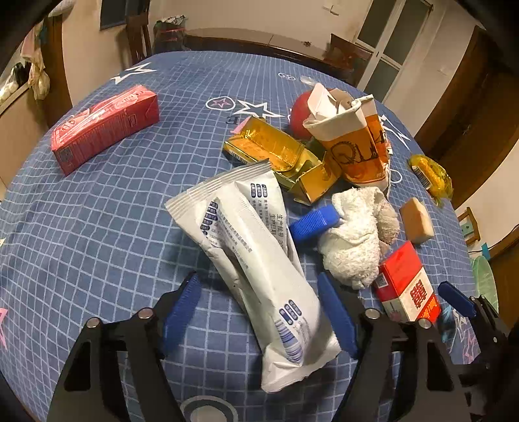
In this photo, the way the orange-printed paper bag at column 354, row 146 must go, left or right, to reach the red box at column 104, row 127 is left.
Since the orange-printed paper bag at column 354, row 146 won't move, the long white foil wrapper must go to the right in the image to meet it.
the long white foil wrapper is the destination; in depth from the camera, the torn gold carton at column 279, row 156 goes closer
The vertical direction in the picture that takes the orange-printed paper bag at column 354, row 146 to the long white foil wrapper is down.
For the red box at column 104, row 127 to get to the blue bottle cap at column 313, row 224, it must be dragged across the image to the right.
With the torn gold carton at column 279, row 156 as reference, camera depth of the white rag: closer.
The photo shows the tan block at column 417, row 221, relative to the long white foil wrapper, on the right.
